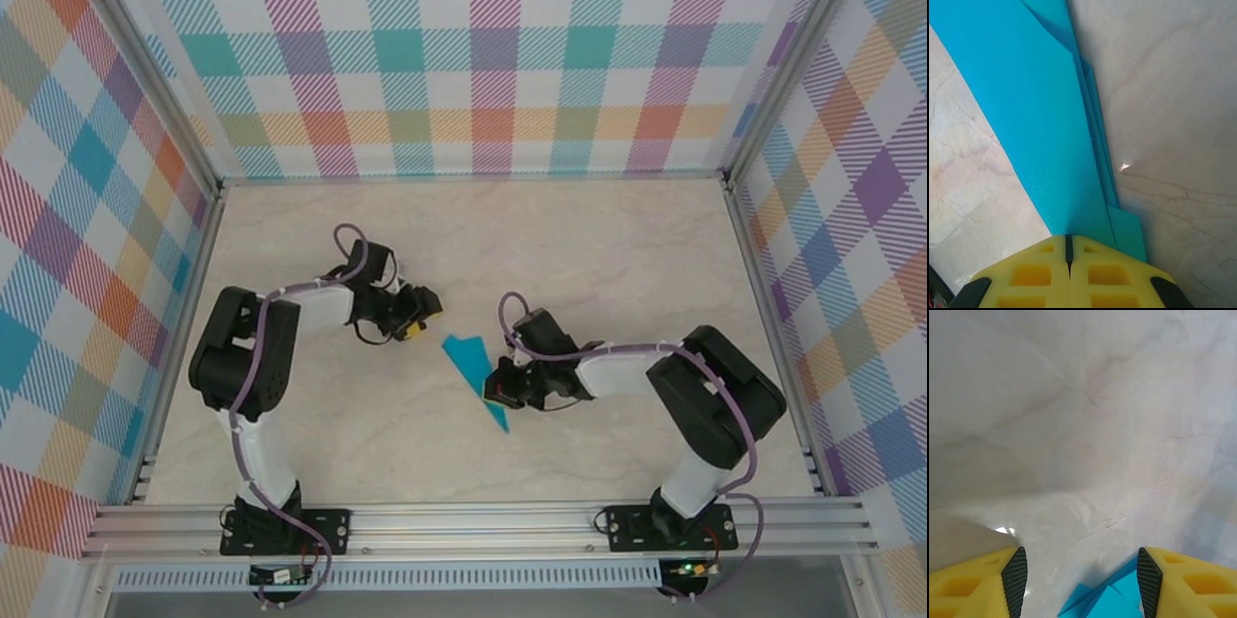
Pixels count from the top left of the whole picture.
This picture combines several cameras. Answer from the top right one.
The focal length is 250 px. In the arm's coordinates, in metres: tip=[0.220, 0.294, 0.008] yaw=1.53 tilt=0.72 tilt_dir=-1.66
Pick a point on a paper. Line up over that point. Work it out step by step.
Paper: pixel (1030, 109)
Going straight down, the gripper lands at: (1075, 245)
Gap right in the picture ~ -0.015 m
Gap up in the picture ~ 0.050 m
Picture right, in the arm's axes = (cos(yaw), sin(yaw)) = (cos(1.53), sin(1.53)) = (0.041, 0.999)
Picture up, in the arm's axes = (-sin(yaw), cos(yaw)) = (-0.999, 0.041)
Move = gap right * picture right + gap up * picture up = -0.015 * (0.041, 0.999) + 0.050 * (-0.999, 0.041) = (-0.051, -0.013) m
New position = tip + move = (0.220, 0.294) + (-0.051, -0.013) = (0.169, 0.281) m
Distance to move = sqrt((-0.051)**2 + (-0.013)**2) = 0.053 m
Lined up before the move (within 0.02 m)? 0.053 >= 0.02, so no
